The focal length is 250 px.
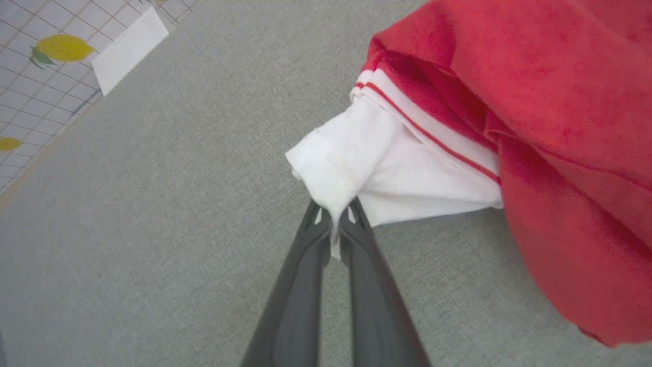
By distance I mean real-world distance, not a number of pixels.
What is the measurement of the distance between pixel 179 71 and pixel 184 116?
49mm

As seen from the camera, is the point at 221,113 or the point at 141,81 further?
the point at 141,81

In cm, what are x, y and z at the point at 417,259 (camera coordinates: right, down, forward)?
(5.4, 4.9, 14.3)

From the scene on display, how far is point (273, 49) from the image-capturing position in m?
0.195

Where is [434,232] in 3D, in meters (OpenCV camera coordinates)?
(0.064, 0.033, 0.144)

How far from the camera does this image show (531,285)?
13.1 cm

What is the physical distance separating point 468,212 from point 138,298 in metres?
0.234

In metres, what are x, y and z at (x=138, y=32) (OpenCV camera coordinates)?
(-0.429, -0.330, 0.553)

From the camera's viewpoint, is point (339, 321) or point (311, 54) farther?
point (311, 54)

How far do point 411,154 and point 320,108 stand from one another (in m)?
0.080

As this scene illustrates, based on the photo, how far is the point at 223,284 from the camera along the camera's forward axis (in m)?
0.164

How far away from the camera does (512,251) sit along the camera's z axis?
135mm

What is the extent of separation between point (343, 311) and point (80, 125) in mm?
302

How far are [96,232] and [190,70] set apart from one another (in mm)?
158

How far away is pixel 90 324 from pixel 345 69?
0.278m

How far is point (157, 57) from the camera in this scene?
23.1 cm

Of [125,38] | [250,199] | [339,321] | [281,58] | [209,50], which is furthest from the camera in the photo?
[125,38]

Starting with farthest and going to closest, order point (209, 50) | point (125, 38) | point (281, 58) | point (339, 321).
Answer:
1. point (125, 38)
2. point (209, 50)
3. point (281, 58)
4. point (339, 321)

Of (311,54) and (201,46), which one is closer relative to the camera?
(311,54)

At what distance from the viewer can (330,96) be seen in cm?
17.4

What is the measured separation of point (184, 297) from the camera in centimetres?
16.8

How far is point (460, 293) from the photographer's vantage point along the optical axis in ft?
0.448

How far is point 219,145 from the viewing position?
18.6 centimetres
